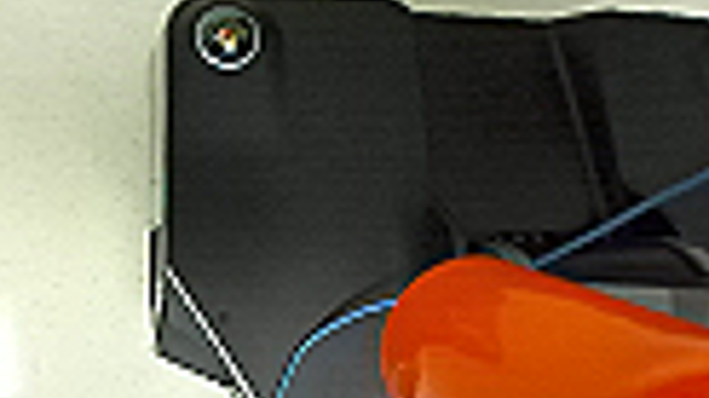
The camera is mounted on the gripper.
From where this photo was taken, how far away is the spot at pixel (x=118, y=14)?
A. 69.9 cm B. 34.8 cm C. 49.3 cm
A.
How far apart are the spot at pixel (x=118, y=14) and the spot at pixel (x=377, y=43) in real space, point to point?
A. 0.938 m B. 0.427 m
B.
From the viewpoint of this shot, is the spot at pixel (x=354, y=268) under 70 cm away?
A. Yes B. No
A.
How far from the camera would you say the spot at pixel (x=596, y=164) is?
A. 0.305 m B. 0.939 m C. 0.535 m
C.
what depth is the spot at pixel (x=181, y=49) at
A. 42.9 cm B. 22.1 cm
A.
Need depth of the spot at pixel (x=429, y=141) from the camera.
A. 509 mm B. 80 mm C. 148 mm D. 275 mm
A.
